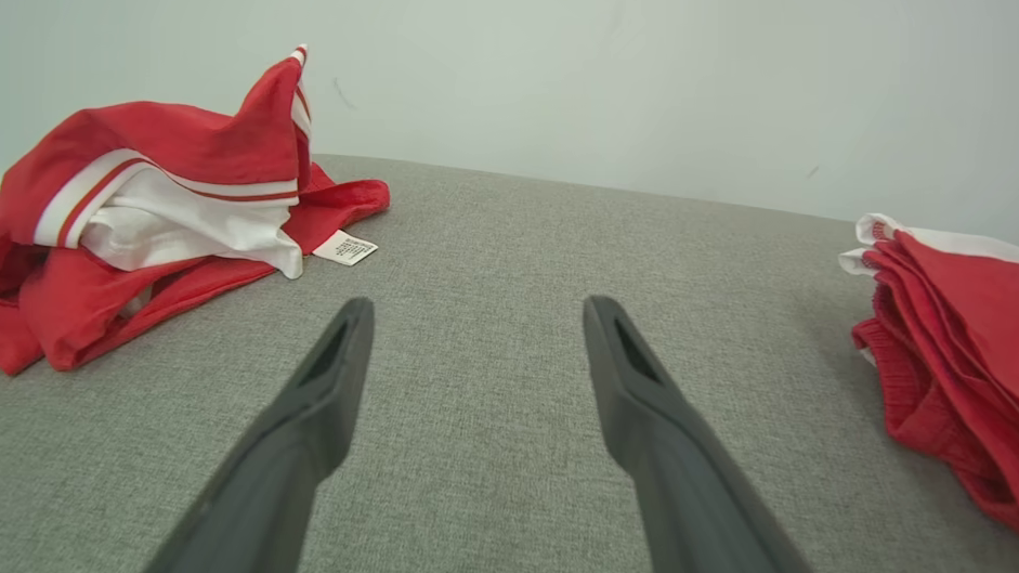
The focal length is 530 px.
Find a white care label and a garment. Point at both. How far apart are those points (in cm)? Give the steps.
White care label: pixel (344, 250), depth: about 31.8 cm
Garment: pixel (166, 198), depth: about 26.2 cm
Gap across the image: about 8.1 cm
Depth gap = 31.8 - 26.2 = 5.6 cm
Distance = sqrt(gap across the image^2 + depth gap^2) = sqrt(8.1^2 + 5.6^2) = 9.8 cm
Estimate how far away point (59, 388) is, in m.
0.230
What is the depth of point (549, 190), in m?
0.438
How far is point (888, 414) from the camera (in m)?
0.221
